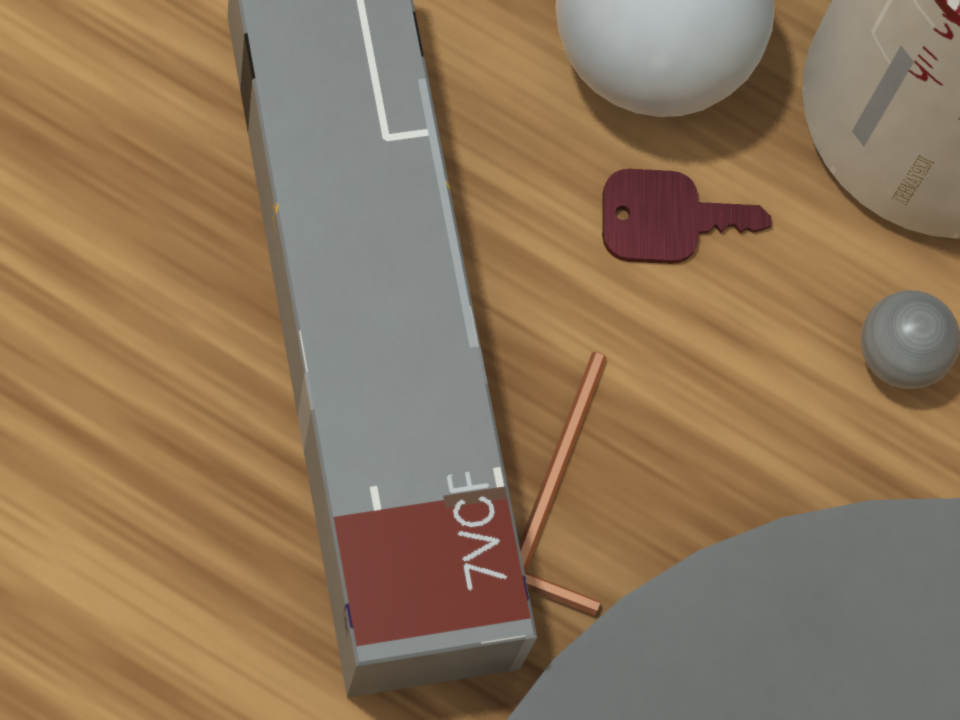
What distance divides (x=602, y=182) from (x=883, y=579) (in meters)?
0.130

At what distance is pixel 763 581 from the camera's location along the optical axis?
2.527ft

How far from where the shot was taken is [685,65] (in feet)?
2.561

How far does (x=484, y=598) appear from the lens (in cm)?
73.9

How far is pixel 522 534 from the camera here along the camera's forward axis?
785 mm

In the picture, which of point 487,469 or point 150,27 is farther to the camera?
point 150,27

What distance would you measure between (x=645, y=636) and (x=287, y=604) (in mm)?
90

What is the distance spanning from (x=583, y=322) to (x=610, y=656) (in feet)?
0.309

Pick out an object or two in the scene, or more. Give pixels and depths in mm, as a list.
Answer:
- hex key (551,490): 785 mm

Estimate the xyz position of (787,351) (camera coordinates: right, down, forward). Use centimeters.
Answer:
(8.0, -0.2, 80.7)

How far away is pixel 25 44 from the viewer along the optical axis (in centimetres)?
81.2

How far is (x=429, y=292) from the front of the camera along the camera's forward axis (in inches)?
29.99

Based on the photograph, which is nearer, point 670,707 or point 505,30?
point 670,707

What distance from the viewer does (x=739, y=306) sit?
2.657 ft

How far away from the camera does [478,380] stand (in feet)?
2.480

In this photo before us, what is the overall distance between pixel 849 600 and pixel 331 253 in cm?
15.6

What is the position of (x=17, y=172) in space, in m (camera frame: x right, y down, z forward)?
(-0.120, -0.049, 0.801)
